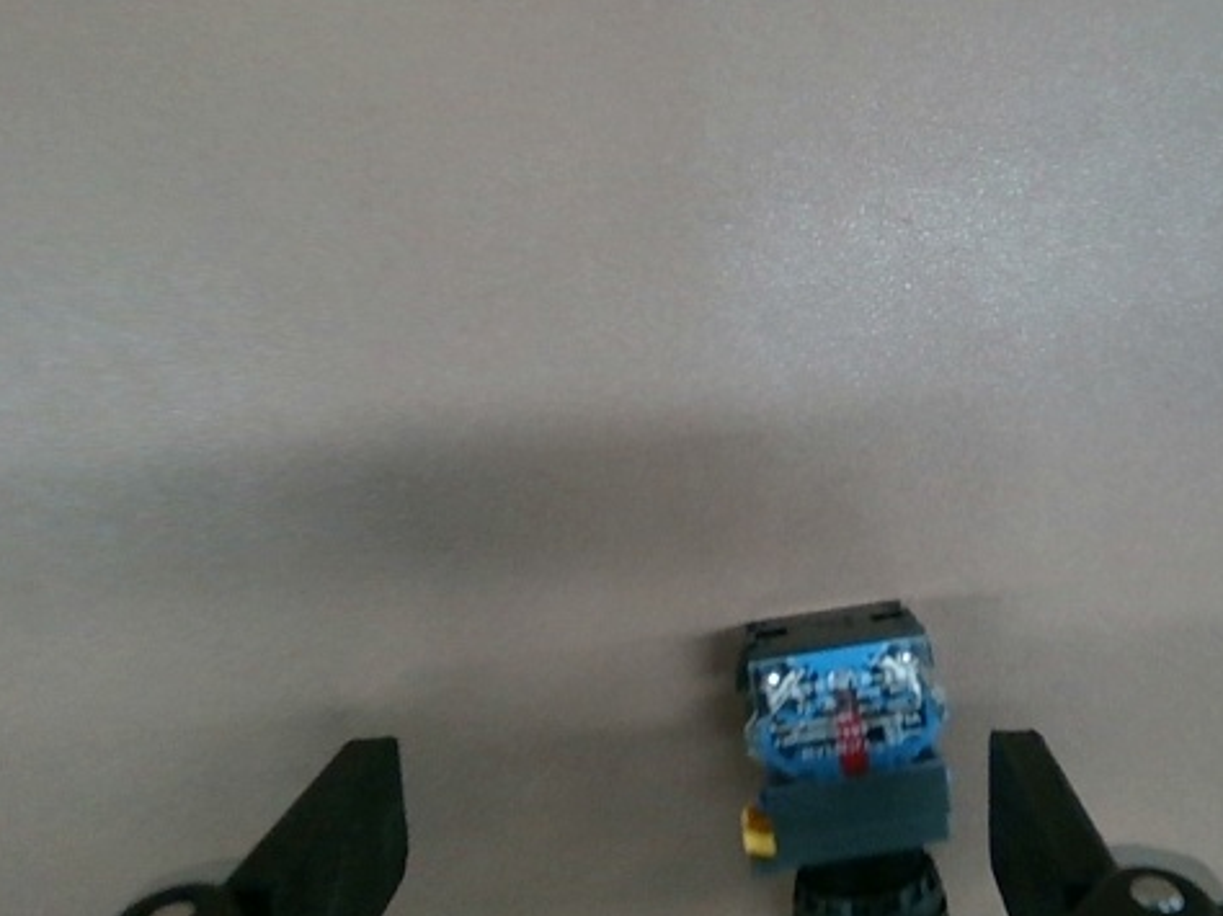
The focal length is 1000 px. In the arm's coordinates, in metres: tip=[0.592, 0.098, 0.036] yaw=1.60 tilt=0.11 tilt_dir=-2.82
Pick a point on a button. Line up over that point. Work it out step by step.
Button: at (847, 759)
Where the gripper would land: (714, 678)
Offset right in the image ≈ 0.026 m
Offset up in the image ≈ -0.008 m
Image right, in the arm's axes = (cos(yaw), sin(yaw)) = (cos(1.60), sin(1.60)) = (-0.029, 1.000)
Image up, in the arm's axes = (-sin(yaw), cos(yaw)) = (-1.000, -0.029)
Move = offset right · image right + offset up · image up = 0.026 · (-0.029, 1.000) + (-0.008) · (-1.000, -0.029) = (0.007, 0.026) m
Goal = tip + move = (0.592, 0.098) + (0.007, 0.026) = (0.599, 0.124) m
Length of the move = √(0.007² + 0.026²) = 0.027 m
Lined up to begin with (within 0.02 m)? 0.027 ≥ 0.02, so no
